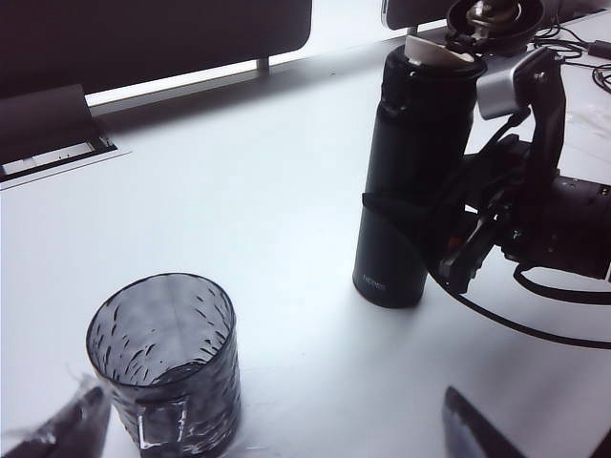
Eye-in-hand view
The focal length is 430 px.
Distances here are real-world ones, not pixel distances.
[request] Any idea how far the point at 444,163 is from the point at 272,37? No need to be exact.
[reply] 23 inches
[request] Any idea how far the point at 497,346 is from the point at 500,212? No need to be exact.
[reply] 5 inches
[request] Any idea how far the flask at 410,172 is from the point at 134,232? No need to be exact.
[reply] 11 inches
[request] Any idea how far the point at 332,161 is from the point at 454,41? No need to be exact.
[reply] 11 inches
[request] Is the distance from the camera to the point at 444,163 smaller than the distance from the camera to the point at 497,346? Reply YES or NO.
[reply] YES
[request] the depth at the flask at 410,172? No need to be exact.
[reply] 11 inches
